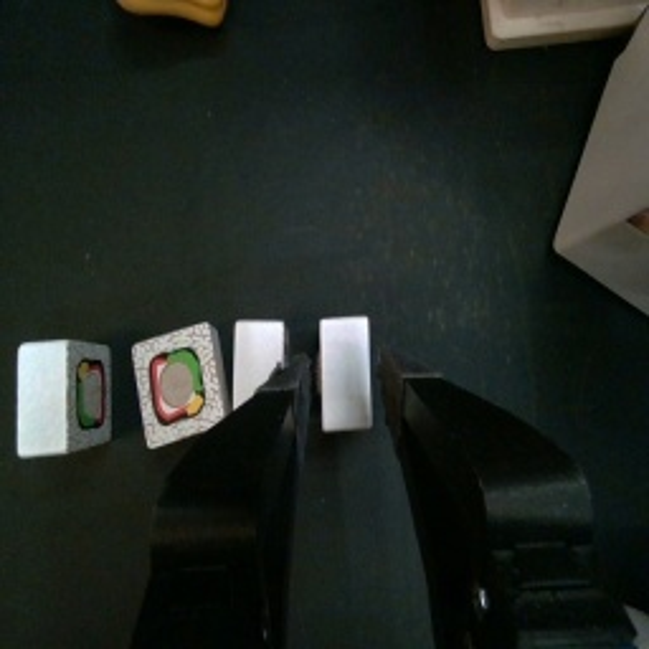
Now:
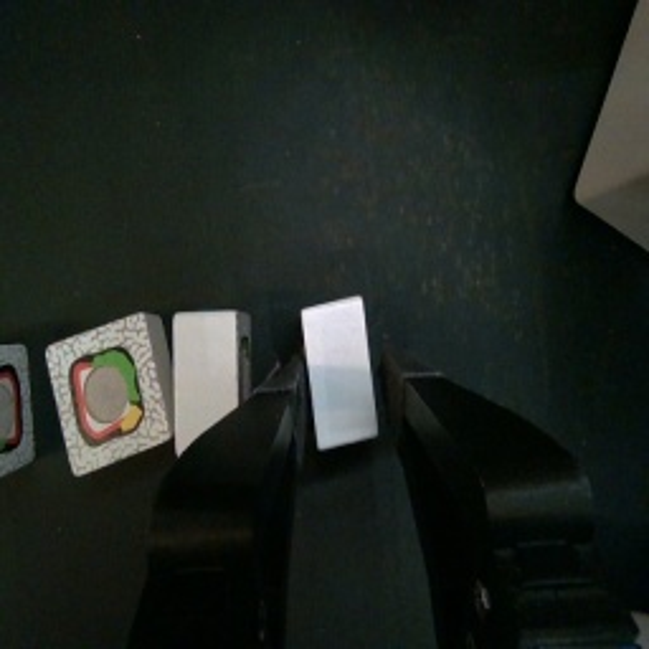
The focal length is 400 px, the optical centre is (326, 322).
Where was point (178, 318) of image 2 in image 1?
[239, 324]
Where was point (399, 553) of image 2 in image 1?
[407, 539]
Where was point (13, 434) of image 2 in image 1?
[100, 415]
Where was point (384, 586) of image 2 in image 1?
[394, 567]
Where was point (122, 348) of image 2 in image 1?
[191, 349]
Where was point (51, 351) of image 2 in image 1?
[137, 348]
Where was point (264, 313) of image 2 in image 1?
[300, 330]
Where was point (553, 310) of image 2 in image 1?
[538, 339]
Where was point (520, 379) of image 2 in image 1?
[511, 395]
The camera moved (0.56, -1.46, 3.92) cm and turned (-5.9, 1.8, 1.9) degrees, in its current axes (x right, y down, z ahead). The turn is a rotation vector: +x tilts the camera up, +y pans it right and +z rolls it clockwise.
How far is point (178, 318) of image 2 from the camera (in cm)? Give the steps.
Match in image 1: (239, 324)
Lens distortion: small
With the camera's turn undone = (239, 324) rotated by (5.9, -1.8, -1.9) degrees = (225, 286)
Parallax in x = 225 - 178 = 47 px
Pixels from centre = 225 - 326 = -101 px
Depth = (focal length × move right - pixels from centre × move ahead) / parallax = (400 × 0.56 - (-101) × 3.92) / 47 = (224 - (-395.92)) / 47 = 619.92 / 47 = 13.2 cm
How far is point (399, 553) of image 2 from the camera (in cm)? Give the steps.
Match in image 1: (407, 539)
Lens distortion: small, but non-square pixels can throw off triangulation
Depth ≈ 17.2 cm
